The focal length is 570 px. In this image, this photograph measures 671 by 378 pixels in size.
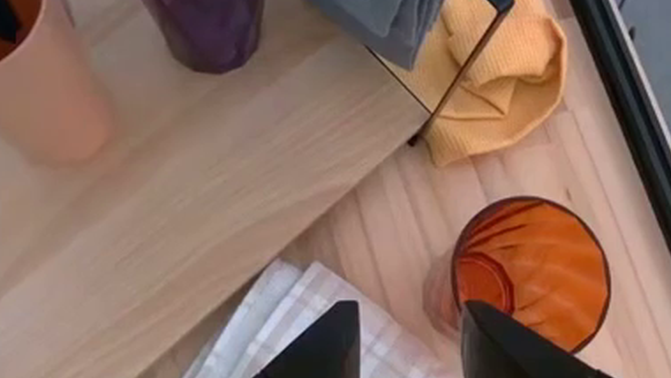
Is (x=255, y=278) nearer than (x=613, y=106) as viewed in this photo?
Yes

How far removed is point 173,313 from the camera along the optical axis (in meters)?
0.342

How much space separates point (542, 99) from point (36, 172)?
0.351 metres

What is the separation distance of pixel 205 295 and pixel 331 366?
28.5cm

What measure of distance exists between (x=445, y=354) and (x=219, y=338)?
154 millimetres

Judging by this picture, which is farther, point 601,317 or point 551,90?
point 551,90

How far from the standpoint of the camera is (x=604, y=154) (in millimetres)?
447

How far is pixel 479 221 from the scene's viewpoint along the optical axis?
0.310 metres

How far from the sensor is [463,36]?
433mm

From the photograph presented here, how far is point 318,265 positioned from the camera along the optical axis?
0.381m

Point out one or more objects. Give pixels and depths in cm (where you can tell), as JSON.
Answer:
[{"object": "clear orange cup", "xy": [532, 271]}, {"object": "yellow cloth", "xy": [500, 80], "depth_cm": 43.0}]

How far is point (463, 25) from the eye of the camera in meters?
0.443

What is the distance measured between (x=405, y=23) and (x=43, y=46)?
0.173m

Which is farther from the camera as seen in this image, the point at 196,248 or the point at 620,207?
the point at 620,207

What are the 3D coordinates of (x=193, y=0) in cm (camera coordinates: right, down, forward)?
(-7.0, -9.3, 29.4)

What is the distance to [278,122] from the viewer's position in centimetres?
38.2

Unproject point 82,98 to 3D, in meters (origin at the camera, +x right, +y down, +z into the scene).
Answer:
(-0.130, -0.046, 0.305)

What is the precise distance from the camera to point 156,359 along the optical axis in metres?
0.335
